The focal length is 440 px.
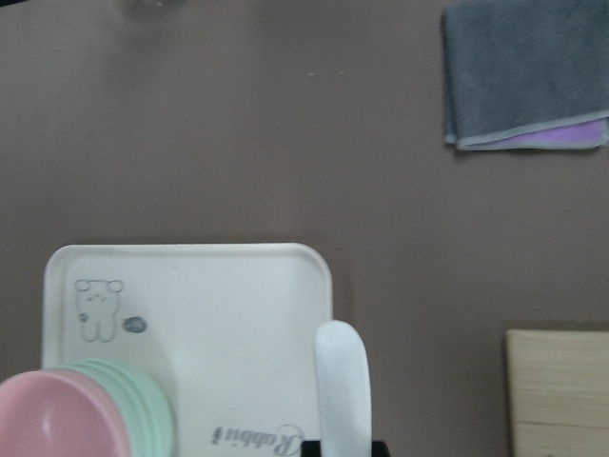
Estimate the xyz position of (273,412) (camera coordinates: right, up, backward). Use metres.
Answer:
(-0.028, -0.163, -0.387)

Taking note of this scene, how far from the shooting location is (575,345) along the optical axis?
0.309 meters

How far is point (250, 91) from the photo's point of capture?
1.375 ft

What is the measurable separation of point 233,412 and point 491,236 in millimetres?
270

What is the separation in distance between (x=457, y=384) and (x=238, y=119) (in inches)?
11.83

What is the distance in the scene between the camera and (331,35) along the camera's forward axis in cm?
39.9

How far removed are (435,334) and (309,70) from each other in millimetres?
255

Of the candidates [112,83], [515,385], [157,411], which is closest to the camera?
[515,385]

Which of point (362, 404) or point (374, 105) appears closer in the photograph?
point (362, 404)

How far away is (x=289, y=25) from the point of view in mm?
412

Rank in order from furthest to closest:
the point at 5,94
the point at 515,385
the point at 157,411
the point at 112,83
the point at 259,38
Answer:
the point at 5,94
the point at 112,83
the point at 259,38
the point at 157,411
the point at 515,385

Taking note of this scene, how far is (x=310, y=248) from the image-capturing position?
1.276 feet

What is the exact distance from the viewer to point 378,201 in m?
0.375

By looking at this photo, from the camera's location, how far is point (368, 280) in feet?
1.221

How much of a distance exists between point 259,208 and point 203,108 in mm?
119

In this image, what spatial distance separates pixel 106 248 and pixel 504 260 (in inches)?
14.77

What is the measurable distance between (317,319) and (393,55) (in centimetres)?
23.8

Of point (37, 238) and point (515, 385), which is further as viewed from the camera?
point (37, 238)

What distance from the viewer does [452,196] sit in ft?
1.173

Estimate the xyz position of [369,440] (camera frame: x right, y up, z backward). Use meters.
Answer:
(0.021, -0.070, -0.144)

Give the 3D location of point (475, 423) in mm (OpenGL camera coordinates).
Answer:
(131, -151, -338)

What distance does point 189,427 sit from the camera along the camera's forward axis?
16.16 inches

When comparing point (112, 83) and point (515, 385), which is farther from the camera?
point (112, 83)
